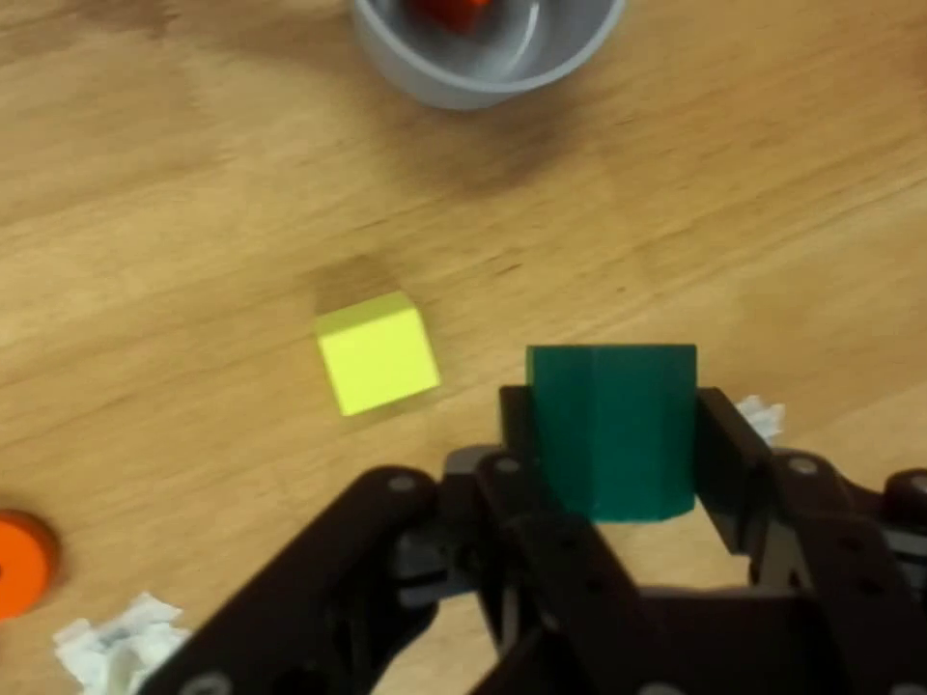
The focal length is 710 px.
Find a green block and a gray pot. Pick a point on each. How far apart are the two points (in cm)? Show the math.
Green block: at (613, 420), depth ≈ 15.6 cm
Gray pot: at (417, 81), depth ≈ 22.0 cm
Gap in the image plane ≈ 11.0 cm
Depth gap = 22.0 - 15.6 = 6.4 cm
Straight-line distance = √(gap in the image plane² + depth gap²) = √(11.0² + 6.4²) = 12.7 cm
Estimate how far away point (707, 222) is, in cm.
29.0
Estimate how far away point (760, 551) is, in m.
0.127
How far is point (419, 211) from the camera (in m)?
0.264
